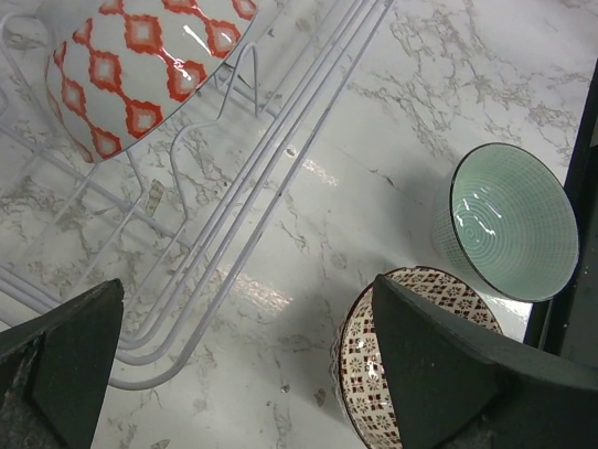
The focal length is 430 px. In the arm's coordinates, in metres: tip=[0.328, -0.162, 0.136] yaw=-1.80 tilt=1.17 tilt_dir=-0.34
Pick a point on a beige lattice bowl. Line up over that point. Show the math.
Beige lattice bowl: pixel (361, 388)
Going straight down, the gripper lands at: (198, 320)
Error right in the picture ≈ 0.107 m
Error up in the picture ≈ -0.043 m
Picture right, in the arm's axes = (cos(yaw), sin(yaw)) = (cos(-1.80), sin(-1.80)) = (-0.227, -0.974)
Picture up, in the arm's axes = (-sin(yaw), cos(yaw)) = (0.974, -0.227)
Move = error right × picture right + error up × picture up = 0.107 × (-0.227, -0.974) + (-0.043) × (0.974, -0.227) = (-0.066, -0.094) m
Goal = tip + move = (0.328, -0.162) + (-0.066, -0.094) = (0.262, -0.256) m
Distance to move = √((-0.066)² + (-0.094)²) = 0.115 m
Lined up before the move (within 0.02 m)? 0.115 ≥ 0.02, so no
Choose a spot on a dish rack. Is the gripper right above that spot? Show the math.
Dish rack: pixel (132, 217)
Going straight down, the gripper lands at: (198, 320)
Error right in the picture ≈ -0.043 m
Error up in the picture ≈ 0.063 m
Picture right, in the arm's axes = (cos(yaw), sin(yaw)) = (cos(-1.80), sin(-1.80)) = (-0.227, -0.974)
Picture up, in the arm's axes = (-sin(yaw), cos(yaw)) = (0.974, -0.227)
Move = error right × picture right + error up × picture up = -0.043 × (-0.227, -0.974) + 0.063 × (0.974, -0.227) = (0.071, 0.028) m
Goal = tip + move = (0.328, -0.162) + (0.071, 0.028) = (0.399, -0.134) m
Distance to move = √(0.071² + 0.028²) = 0.076 m
Lined up (within 0.02 m)? 0.076 ≥ 0.02, so no
